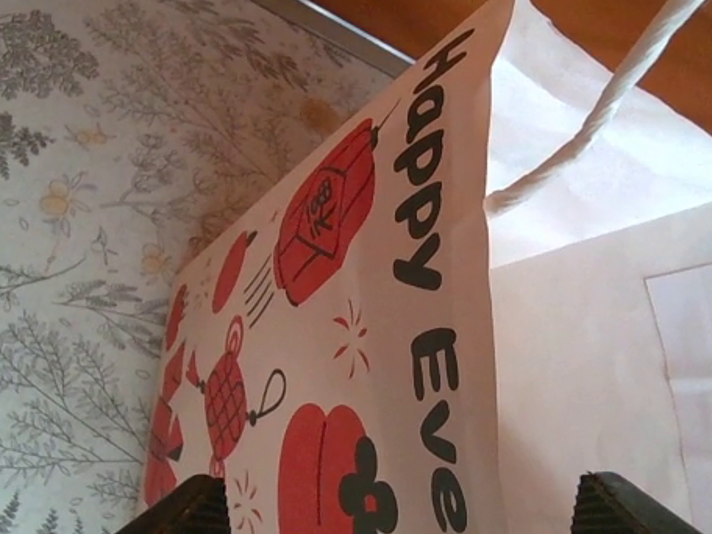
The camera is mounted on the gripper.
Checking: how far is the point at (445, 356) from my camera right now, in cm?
About 11.5 cm.
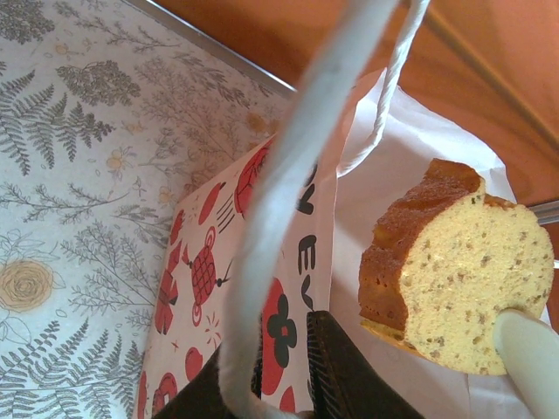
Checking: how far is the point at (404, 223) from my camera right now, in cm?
About 14.3 cm.
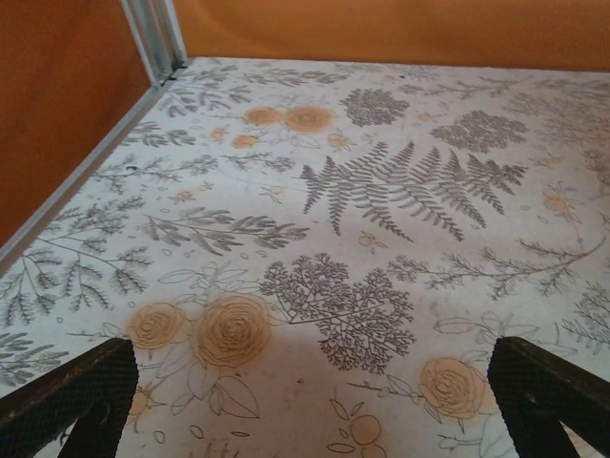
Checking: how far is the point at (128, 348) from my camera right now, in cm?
About 9.3 cm.
